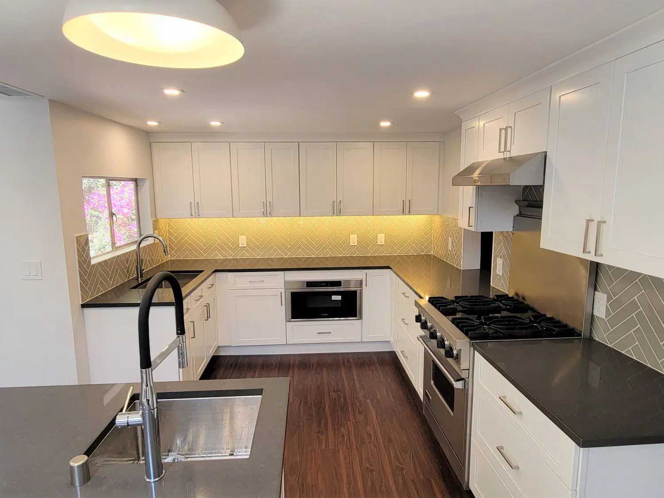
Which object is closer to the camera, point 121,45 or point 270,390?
point 121,45

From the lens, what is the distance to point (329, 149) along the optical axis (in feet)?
13.3

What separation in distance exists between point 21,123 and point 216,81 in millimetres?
1365

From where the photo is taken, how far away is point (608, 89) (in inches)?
60.4

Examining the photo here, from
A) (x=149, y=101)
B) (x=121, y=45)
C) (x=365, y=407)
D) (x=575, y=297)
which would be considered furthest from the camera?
(x=365, y=407)

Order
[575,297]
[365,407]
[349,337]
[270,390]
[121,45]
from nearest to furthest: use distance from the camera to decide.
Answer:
[121,45] → [270,390] → [575,297] → [365,407] → [349,337]

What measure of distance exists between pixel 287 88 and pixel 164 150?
7.48 ft

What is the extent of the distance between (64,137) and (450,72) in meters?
2.40

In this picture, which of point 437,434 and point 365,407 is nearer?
point 437,434

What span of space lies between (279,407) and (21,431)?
2.81ft

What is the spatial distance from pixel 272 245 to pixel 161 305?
1.77 metres

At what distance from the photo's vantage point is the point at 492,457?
184 cm

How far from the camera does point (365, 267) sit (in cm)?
395

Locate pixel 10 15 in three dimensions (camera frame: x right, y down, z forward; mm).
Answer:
(-1006, -731, 1234)

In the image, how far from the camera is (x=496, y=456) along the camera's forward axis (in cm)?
180

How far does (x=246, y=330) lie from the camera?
4004 mm

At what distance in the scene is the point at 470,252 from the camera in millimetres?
3682

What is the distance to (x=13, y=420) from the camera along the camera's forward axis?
1.38 metres

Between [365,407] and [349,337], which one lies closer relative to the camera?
[365,407]

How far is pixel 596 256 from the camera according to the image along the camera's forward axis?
5.32 ft

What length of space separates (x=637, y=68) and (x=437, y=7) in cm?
79

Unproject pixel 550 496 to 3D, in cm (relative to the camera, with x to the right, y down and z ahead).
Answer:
(79, 89, 142)

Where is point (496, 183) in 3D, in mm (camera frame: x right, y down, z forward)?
(863, -345, 2074)
